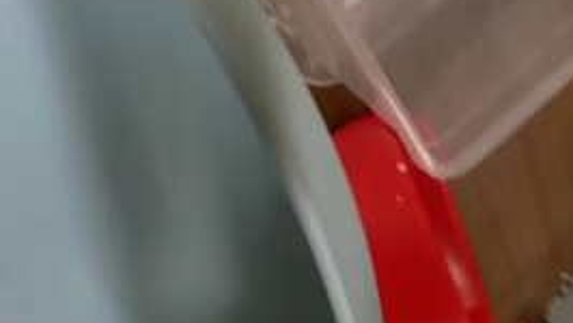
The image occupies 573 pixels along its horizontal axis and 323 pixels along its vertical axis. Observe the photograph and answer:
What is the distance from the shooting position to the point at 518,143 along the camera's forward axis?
453 mm

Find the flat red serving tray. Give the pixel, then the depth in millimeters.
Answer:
(412, 225), 428 millimeters

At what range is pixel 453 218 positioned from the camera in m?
0.427

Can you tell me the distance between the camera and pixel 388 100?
0.222 metres

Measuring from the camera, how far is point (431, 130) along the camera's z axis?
261mm

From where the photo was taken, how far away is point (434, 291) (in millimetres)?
478

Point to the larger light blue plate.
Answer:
(16, 162)
